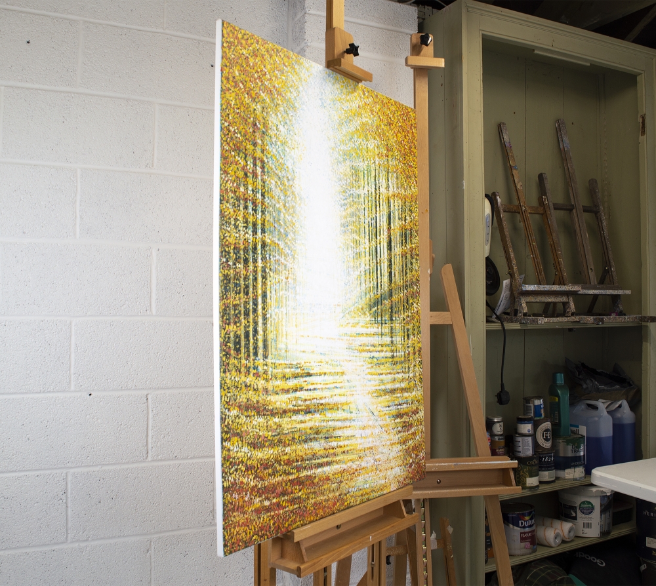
<question>How long do you think the plastic jug at (593, 432) is?</question>
<answer>0.27 m</answer>
<question>Before I go further, how long is the wooden easel at (583, 232)?</question>
<answer>0.82 m</answer>
<question>For the plastic bag at (602, 384) and the black power cable at (502, 392), which is farther from the camera?</question>
<answer>the plastic bag</answer>
<question>gripper aperture needed for the green bottle at (559, 405)?</question>
<answer>0.08 m</answer>
<question>how far apart the plastic jug at (593, 432) and the wooden easel at (583, 232)</question>
<answer>0.80 m</answer>
